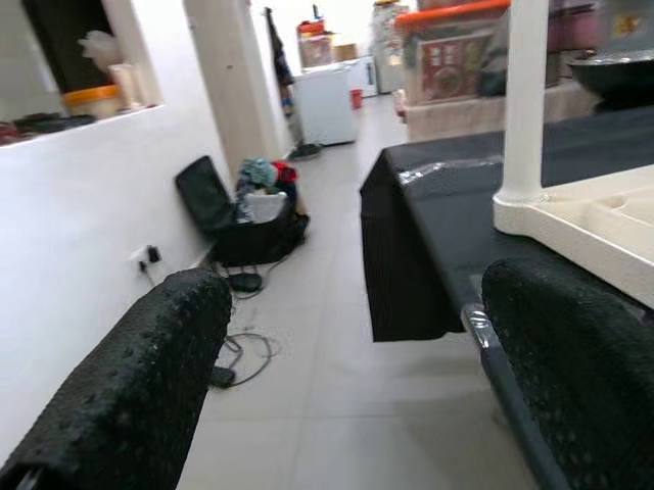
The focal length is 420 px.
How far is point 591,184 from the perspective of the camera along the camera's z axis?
463 millimetres

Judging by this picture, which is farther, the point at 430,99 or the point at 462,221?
the point at 430,99

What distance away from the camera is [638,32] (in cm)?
94.9

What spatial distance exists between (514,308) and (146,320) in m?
0.072

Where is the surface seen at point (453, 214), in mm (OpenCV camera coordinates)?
(159, -33, 534)

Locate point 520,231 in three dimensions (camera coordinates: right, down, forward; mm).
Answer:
(206, -10, 447)

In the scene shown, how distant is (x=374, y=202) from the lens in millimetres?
950

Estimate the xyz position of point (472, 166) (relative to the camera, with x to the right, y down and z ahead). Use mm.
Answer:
(238, -123, 692)

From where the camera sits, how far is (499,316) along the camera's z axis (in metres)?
0.095

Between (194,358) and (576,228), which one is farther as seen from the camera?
(576,228)

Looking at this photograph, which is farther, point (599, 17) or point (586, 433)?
point (599, 17)

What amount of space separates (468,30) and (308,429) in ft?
4.086

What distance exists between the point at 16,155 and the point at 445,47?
1.244 metres

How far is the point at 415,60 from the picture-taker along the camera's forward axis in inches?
52.01

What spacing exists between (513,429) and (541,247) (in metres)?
0.229

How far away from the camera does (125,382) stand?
0.061 metres

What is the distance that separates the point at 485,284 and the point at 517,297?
1.7 cm

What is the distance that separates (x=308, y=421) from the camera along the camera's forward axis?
1.147 m

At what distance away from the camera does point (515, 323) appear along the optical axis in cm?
8.8

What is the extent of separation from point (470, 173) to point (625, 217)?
0.309m

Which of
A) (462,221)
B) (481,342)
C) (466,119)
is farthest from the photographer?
(466,119)

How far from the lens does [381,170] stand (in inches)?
34.78

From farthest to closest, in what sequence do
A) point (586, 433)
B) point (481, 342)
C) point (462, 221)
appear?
point (462, 221)
point (481, 342)
point (586, 433)
